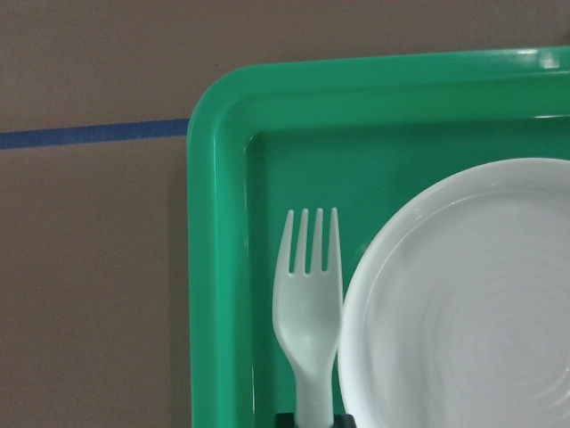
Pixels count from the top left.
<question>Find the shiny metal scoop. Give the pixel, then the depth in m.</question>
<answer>I don't see any shiny metal scoop in this image.</answer>
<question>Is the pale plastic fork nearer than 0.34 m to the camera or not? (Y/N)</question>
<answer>Y</answer>
